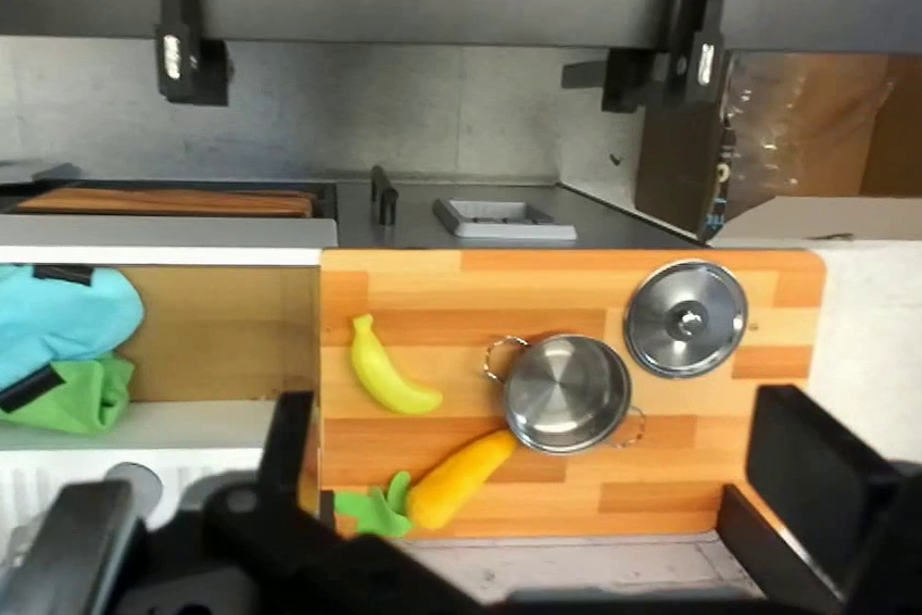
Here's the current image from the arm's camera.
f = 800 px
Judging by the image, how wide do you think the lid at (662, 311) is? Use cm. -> About 9.6 centimetres, judging by the image.
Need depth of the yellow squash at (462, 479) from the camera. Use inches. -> Roughly 24.8 inches from the viewpoint.
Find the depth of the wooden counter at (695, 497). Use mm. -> I'd say 677 millimetres.
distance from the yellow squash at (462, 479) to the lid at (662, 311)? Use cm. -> My estimate is 20.5 centimetres.
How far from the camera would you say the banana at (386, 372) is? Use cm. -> The depth is 59.9 centimetres.
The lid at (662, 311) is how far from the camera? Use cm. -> 62.2 centimetres from the camera.
